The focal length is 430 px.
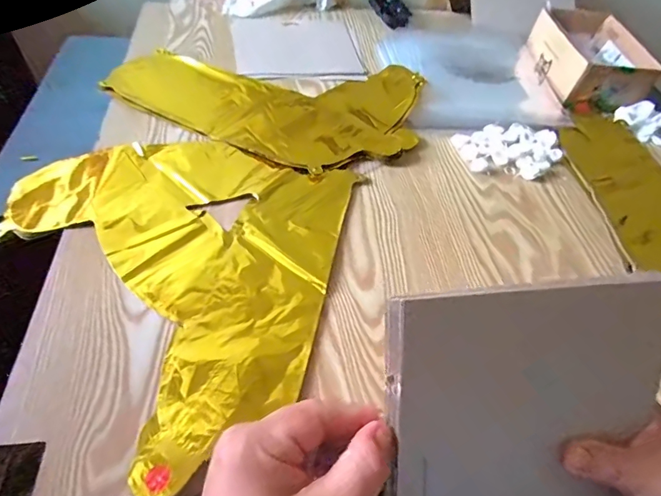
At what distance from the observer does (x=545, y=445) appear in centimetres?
26.6

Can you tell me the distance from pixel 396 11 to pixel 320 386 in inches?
28.62

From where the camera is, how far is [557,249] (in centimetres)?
47.9

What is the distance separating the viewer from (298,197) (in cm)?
48.7

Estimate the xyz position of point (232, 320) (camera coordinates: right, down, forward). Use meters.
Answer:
(-0.088, 0.065, 0.388)

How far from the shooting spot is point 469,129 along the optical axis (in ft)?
1.98

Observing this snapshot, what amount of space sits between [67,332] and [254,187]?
234 mm

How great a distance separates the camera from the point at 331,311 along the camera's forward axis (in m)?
0.40

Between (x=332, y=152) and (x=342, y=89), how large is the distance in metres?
0.14

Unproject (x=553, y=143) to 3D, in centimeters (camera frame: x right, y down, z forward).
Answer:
(30.4, -14.2, 58.9)

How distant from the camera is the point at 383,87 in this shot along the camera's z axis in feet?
2.05

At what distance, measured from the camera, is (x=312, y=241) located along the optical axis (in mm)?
449

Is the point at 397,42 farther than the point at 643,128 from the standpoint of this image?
Yes

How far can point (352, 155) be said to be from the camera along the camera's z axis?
53.8cm

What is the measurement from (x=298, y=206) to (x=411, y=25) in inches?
19.64

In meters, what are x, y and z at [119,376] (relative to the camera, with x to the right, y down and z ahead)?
(-0.171, 0.105, 0.351)

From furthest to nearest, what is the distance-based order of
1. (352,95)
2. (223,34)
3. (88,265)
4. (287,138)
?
1. (223,34)
2. (352,95)
3. (287,138)
4. (88,265)

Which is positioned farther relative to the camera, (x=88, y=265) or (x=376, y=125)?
(x=376, y=125)

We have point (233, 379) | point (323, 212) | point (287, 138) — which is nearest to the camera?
point (233, 379)

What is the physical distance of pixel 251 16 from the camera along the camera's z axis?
0.76 m

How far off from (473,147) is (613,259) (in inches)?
8.34

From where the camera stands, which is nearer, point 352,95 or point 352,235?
point 352,235

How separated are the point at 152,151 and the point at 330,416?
424 millimetres
